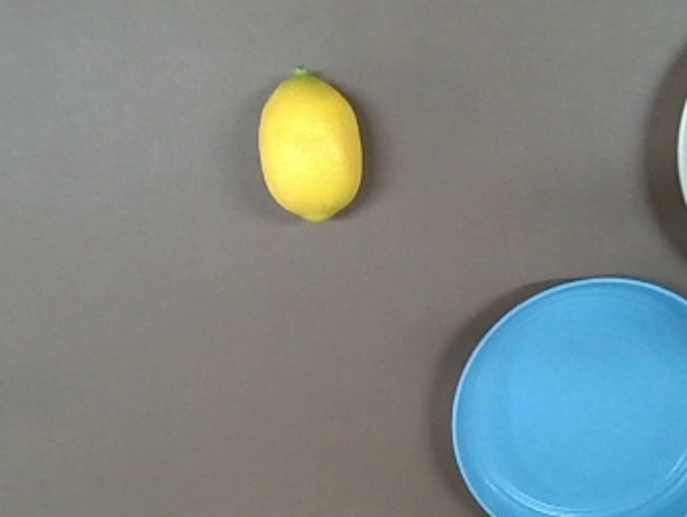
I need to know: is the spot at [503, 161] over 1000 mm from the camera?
no
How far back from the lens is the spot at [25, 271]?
about 542 mm
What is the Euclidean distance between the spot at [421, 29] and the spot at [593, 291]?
about 205 mm
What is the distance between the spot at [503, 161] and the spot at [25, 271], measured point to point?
about 335 mm
